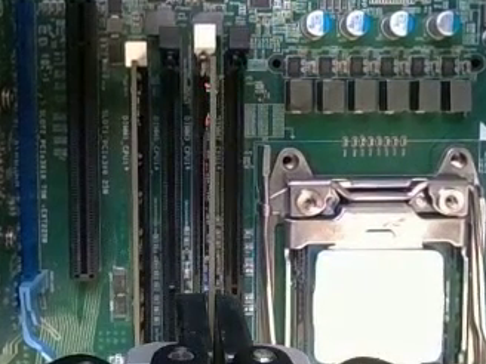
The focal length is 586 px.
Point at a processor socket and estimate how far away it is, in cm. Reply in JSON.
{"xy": [377, 290], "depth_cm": 18.9}
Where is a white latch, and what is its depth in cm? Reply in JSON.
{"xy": [205, 40], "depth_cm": 17.3}
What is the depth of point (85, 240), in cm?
19.3
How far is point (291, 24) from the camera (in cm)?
19.0
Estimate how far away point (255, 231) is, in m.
0.192
